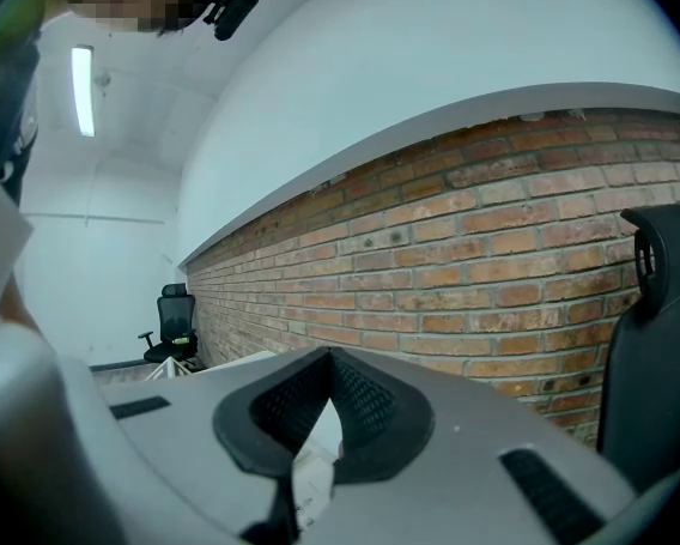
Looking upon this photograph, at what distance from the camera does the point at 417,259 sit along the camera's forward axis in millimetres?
446

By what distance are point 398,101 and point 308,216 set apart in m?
0.48

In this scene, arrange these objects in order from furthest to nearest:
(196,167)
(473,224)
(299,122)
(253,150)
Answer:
(196,167) → (253,150) → (299,122) → (473,224)

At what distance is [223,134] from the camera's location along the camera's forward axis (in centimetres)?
95.6

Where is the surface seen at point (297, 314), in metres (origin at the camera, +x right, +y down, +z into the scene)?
(-0.173, 0.172, 0.722)

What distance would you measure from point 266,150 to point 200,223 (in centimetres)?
100.1

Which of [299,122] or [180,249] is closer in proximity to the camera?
[299,122]

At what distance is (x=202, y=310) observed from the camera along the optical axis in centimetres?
165.8

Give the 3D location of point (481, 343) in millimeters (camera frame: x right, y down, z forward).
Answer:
(338, 172, 357)

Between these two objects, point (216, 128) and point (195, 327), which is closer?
point (216, 128)

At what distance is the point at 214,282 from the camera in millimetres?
1344

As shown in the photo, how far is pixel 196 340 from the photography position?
176.2 cm

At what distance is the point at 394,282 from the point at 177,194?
3.50 metres

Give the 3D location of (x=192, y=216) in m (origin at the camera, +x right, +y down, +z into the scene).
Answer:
(-1.420, -0.527, 1.394)

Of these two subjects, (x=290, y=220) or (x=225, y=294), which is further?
(x=225, y=294)

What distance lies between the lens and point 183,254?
5.438 ft

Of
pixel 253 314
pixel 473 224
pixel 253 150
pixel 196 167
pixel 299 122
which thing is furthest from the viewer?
pixel 196 167

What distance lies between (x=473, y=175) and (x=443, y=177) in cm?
7.4

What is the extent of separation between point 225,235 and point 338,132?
37.79 inches

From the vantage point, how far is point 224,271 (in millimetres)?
1197

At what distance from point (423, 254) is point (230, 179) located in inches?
39.23

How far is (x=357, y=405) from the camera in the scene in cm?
7.7

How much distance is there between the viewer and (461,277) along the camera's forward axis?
385mm
